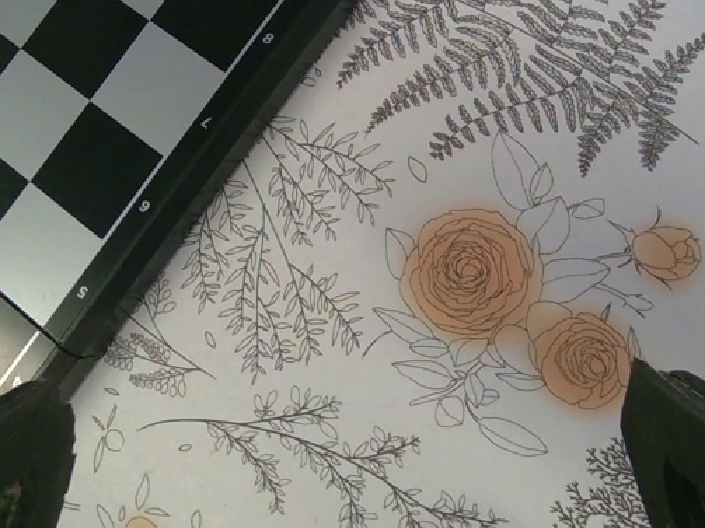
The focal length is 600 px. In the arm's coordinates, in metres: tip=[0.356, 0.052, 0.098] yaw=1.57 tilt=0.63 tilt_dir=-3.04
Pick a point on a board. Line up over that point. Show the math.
Board: pixel (37, 45)
Spot straight below the gripper: (387, 363)
Offset right in the picture ≈ -0.111 m
Offset up in the picture ≈ 0.101 m
Picture right, in the arm's axes = (cos(yaw), sin(yaw)) = (cos(1.57), sin(1.57)) = (0.001, 1.000)
Picture up, in the arm's axes = (-sin(yaw), cos(yaw)) = (-1.000, 0.001)
Move = offset right × picture right + offset up × picture up = -0.111 × (0.001, 1.000) + 0.101 × (-1.000, 0.001) = (-0.101, -0.111) m
New position = tip + move = (0.356, 0.052) + (-0.101, -0.111) = (0.255, -0.059) m
Length of the move = √((-0.101)² + (-0.111)²) = 0.150 m
Lined up before the move (within 0.02 m)? 0.150 ≥ 0.02, so no
